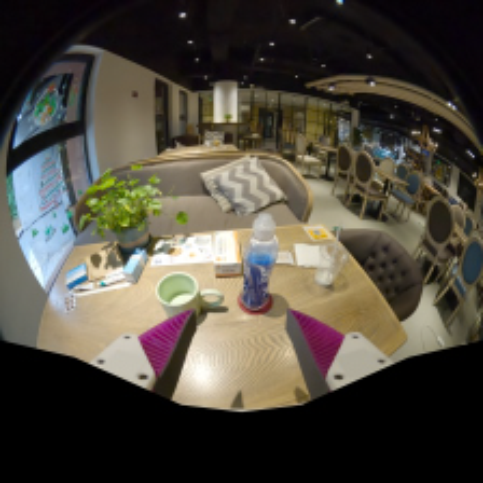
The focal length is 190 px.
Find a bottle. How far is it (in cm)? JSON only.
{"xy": [261, 251], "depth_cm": 34.6}
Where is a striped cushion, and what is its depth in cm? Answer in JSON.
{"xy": [249, 188], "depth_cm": 130.6}
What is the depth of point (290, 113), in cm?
512.9
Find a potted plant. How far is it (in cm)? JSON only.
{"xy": [123, 208], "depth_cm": 47.8}
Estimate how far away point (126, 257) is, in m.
0.566
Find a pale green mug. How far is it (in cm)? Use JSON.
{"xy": [177, 292], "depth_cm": 45.7}
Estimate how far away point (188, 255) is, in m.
0.607
